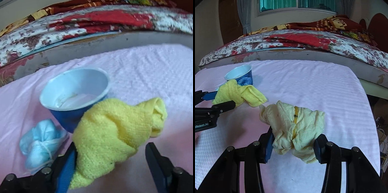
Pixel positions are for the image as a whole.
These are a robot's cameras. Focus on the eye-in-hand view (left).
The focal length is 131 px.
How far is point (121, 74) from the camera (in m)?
0.237
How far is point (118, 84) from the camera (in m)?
0.217
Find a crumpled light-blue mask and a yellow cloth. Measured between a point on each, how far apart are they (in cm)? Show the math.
Crumpled light-blue mask: at (40, 143), depth ≈ 11.7 cm
Yellow cloth: at (115, 134), depth ≈ 9.9 cm
Offset in the image plane ≈ 7.7 cm
Depth offset = 11.7 − 9.9 = 1.8 cm
Straight-line distance = √(offset in the image plane² + depth offset²) = √(7.7² + 1.8²) = 7.9 cm
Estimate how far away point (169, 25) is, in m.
0.348
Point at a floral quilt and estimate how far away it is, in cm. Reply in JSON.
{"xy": [93, 25], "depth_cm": 30.8}
